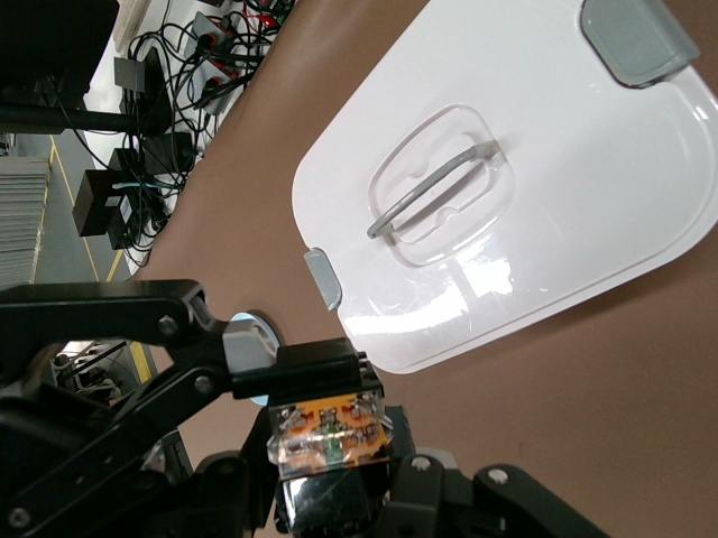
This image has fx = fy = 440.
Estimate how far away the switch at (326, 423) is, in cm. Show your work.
Real size ≈ 1.9 cm
Edges: (322, 398), (335, 469)
Size in the image = √((335 - 322)² + (469 - 398)²) = 72 px
Depth = focal length · real size / size in the image = 440 · 1.9 / 72 = 11.6 cm
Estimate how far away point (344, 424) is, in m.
0.124
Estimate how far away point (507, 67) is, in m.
0.283
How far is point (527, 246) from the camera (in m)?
0.294
